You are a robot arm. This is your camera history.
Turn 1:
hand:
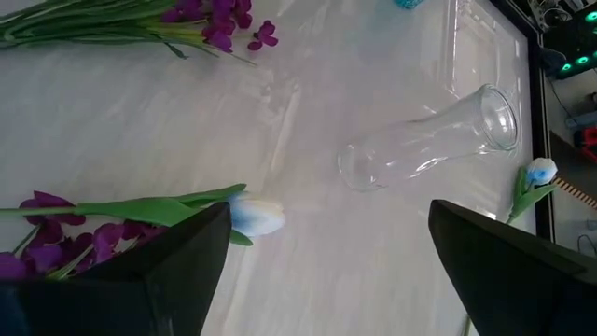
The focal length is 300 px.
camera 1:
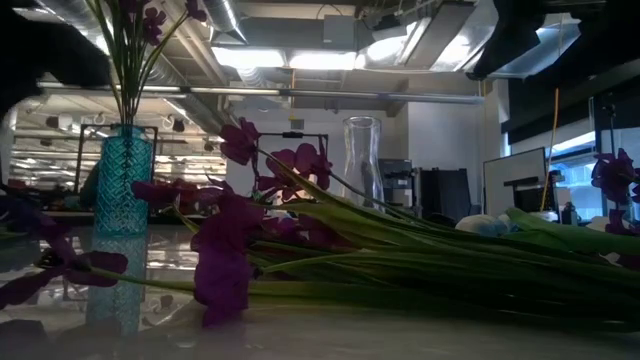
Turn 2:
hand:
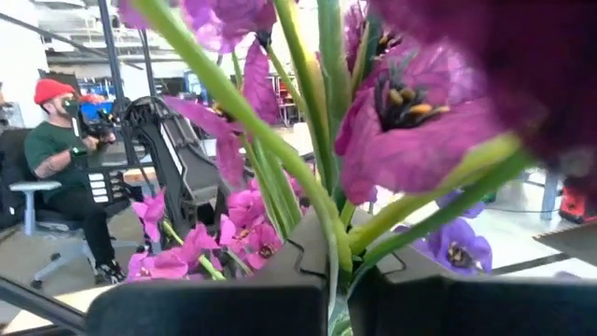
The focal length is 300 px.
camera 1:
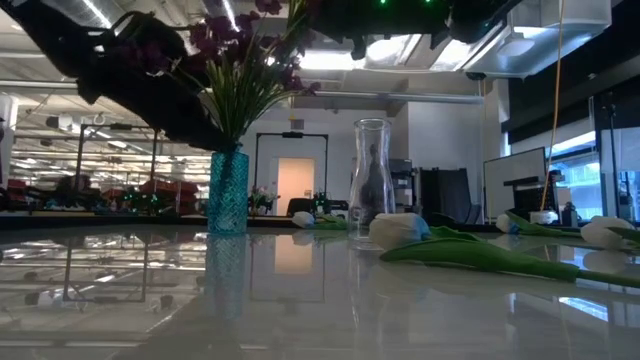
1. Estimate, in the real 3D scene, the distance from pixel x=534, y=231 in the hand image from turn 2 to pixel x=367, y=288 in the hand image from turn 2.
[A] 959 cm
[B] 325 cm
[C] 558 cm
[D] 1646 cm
B
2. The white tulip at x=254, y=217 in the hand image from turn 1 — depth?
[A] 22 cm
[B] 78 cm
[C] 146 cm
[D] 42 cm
A
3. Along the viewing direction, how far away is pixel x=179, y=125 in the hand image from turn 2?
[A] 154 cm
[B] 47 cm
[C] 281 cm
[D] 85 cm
B
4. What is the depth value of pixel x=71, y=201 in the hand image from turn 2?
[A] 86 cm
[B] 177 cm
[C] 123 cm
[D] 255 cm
B
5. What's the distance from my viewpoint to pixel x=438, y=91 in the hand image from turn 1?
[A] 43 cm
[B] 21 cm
A
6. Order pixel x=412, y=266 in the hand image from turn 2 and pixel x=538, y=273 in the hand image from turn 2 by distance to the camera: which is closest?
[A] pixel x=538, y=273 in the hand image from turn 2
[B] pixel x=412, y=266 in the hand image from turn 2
B
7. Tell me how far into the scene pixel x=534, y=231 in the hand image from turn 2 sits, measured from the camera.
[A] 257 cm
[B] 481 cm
A
